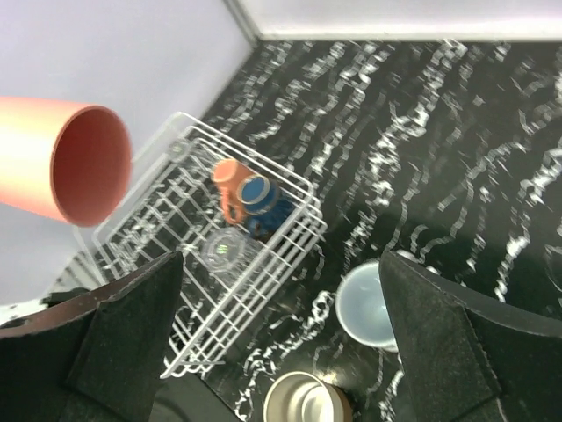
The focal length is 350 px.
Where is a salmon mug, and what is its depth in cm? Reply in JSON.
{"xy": [229, 173], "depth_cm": 52.4}
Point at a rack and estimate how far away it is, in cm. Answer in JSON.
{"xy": [170, 211], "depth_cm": 72.4}
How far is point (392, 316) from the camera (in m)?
0.133
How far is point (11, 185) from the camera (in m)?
0.195
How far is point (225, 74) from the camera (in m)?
0.909
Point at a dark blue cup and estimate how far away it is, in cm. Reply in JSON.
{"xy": [268, 207], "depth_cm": 49.2}
